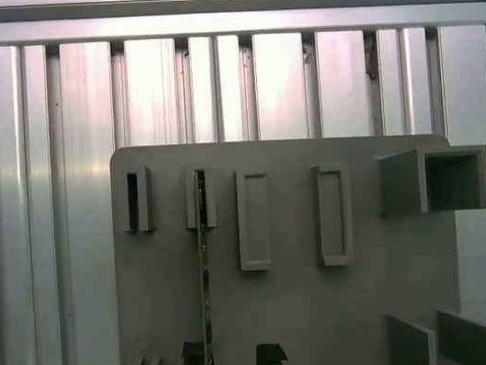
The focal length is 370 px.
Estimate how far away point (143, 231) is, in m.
0.218
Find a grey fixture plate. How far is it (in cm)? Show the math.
Location: (316, 272)
Opposite edges: (116, 293), (457, 278)
Apparent span = sqrt((457 - 116)**2 + (293 - 278)**2) = 341 px
Physical span ~ 20.6 cm
Depth = focal length * physical span / apparent span = 370 * 20.6 / 341 = 22.4 cm
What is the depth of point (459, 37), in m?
0.232
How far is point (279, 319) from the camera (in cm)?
21.9
